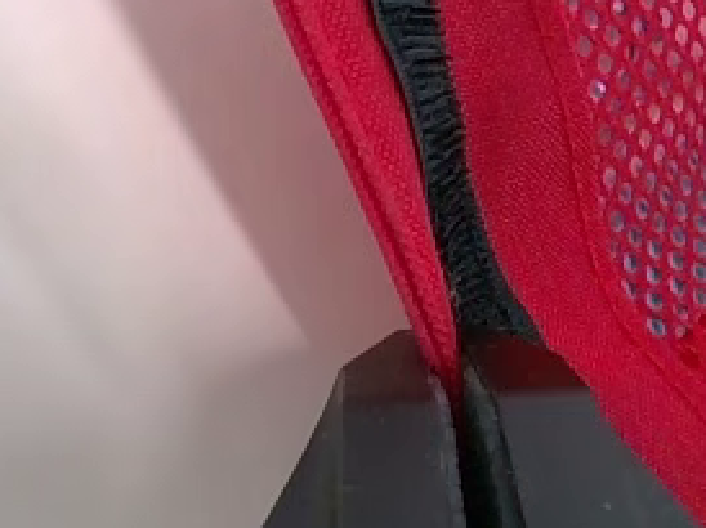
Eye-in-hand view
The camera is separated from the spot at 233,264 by 10.4 centimeters.
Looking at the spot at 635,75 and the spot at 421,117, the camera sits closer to the spot at 421,117.
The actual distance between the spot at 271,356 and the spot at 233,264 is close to 1.0 centimeters.
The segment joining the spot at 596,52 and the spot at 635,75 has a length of 0.5 centimeters.
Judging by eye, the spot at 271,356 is 10.3 centimeters from the camera.
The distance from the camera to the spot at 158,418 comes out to 9.5 centimeters.
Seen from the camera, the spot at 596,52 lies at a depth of 11.5 centimeters.
